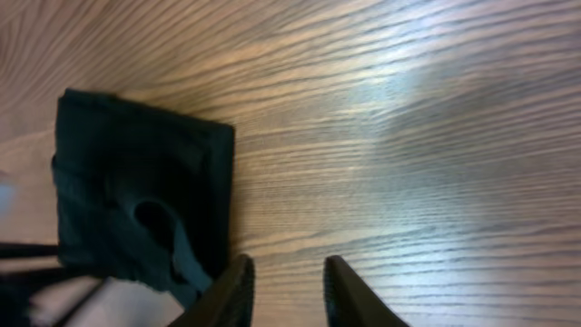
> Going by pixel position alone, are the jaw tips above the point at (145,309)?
yes
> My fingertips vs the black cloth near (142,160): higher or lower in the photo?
lower
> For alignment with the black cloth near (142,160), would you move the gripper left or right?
left
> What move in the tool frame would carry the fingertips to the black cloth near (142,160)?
0.140 meters to the left / 0.043 meters down / 0.182 meters forward
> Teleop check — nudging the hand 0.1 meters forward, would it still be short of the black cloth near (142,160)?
yes
